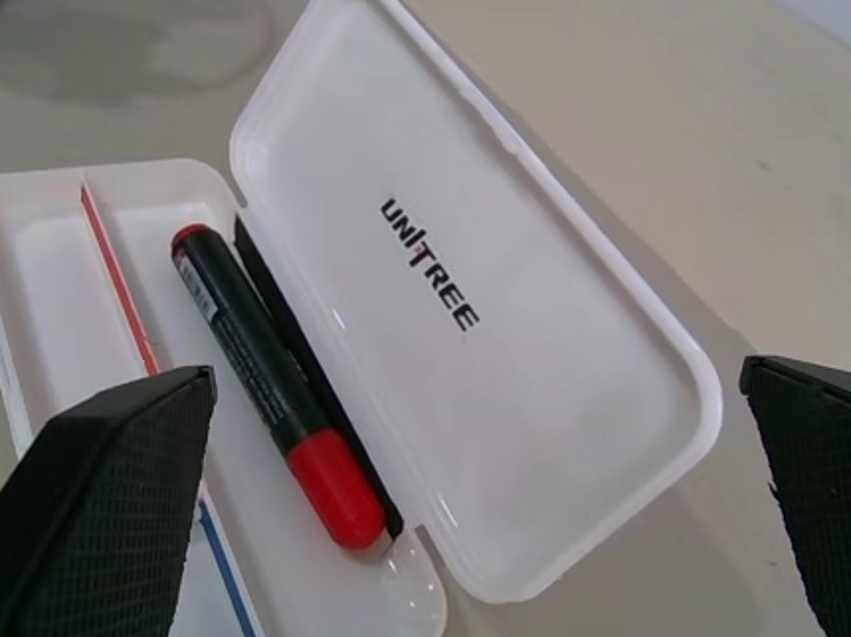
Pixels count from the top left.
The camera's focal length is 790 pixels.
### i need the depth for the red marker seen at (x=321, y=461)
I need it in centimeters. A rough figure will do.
Somewhere near 21 centimeters.

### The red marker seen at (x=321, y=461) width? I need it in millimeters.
Close to 15 millimeters.

